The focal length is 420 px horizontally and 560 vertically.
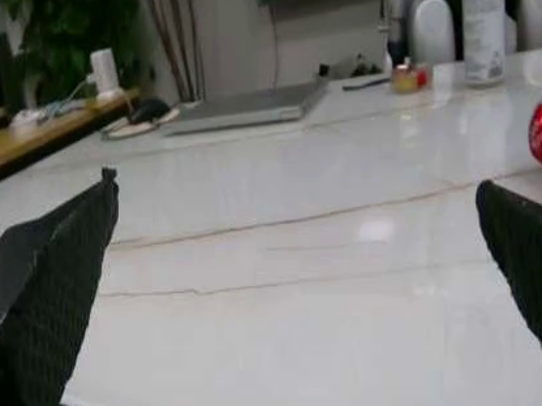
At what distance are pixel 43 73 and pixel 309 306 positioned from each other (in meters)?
2.890

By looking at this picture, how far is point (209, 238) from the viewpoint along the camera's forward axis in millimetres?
431

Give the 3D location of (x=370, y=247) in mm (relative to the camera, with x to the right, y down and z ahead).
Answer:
(82, 27, 353)

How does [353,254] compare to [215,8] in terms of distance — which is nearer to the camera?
[353,254]

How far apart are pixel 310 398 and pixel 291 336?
0.048 m

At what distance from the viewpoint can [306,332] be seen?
286 millimetres

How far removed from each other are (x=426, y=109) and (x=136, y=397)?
508 millimetres

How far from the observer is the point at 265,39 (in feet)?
8.795

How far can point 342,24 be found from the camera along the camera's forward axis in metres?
2.465

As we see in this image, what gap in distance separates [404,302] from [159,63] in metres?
3.031

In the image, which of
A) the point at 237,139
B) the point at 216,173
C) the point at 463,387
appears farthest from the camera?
the point at 237,139

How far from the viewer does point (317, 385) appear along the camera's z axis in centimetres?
24.8

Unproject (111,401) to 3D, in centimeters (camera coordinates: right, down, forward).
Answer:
(-10.3, 9.6, 27.1)

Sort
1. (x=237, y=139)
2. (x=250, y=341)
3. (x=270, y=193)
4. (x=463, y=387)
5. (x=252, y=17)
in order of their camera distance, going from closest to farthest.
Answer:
(x=463, y=387) < (x=250, y=341) < (x=270, y=193) < (x=237, y=139) < (x=252, y=17)

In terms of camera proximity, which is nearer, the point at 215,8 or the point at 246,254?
the point at 246,254

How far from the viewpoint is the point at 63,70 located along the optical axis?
2.606 m

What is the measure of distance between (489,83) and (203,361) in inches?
21.84

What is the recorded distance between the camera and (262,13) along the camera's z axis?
263.7cm

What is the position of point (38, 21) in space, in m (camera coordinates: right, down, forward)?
(-1.511, -0.886, 2.633)

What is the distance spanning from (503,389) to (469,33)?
1.696 feet

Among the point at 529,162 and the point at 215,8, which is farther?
the point at 215,8

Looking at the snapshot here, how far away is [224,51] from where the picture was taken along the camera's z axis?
281.8 cm

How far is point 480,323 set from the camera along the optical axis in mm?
260
